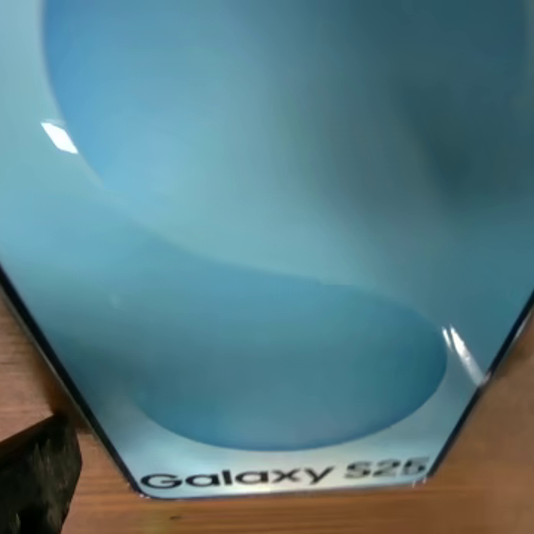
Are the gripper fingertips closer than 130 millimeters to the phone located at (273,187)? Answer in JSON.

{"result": true}

